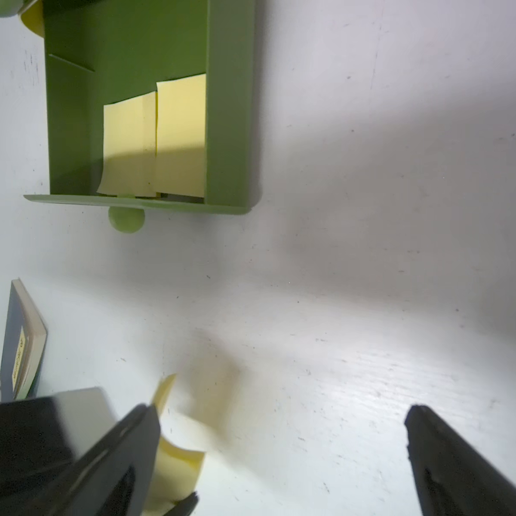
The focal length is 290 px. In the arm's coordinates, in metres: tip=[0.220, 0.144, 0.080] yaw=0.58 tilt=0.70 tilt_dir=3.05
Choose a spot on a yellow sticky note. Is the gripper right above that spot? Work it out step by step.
Yellow sticky note: at (182, 95)
Where the gripper would land: (352, 349)
Gap right in the image ≈ -0.128 m
Gap up in the image ≈ 0.155 m
Image right, in the arm's axes = (cos(yaw), sin(yaw)) = (cos(0.58), sin(0.58)) = (0.836, 0.548)
Image up, in the arm's axes = (-sin(yaw), cos(yaw)) = (-0.548, 0.836)
Move = gap right * image right + gap up * image up = -0.128 * (0.836, 0.548) + 0.155 * (-0.548, 0.836) = (-0.192, 0.059) m
Target = tip + move = (0.220, 0.144) + (-0.192, 0.059) = (0.028, 0.203) m
Distance to move = sqrt((-0.192)^2 + 0.059^2) = 0.201 m
Lined up (within 0.02 m)? 0.201 >= 0.02, so no
